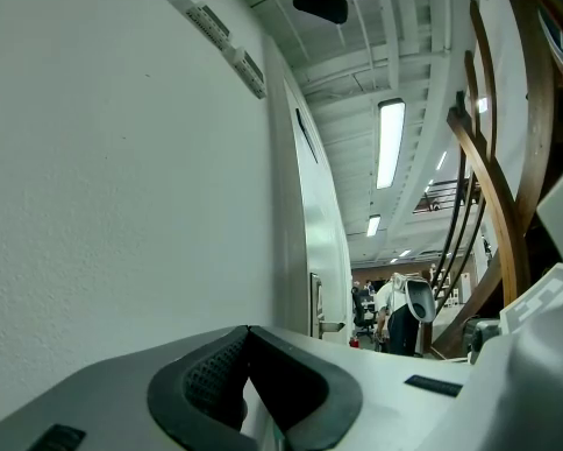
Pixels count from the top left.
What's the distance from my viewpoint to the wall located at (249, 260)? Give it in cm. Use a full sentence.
The range from the camera to the wall located at (249, 260) is 18.0 cm.
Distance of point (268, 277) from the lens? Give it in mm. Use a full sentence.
The range from the camera to point (268, 277) is 211 mm.
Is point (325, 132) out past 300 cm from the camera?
No.
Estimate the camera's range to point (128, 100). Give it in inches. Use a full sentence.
The distance from the camera to point (128, 100) is 2.9 in.
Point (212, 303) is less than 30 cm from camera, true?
Yes.
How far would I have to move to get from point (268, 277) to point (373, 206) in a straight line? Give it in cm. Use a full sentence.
Measured in 3D, the distance from point (268, 277) to point (373, 206) is 362.0 cm.
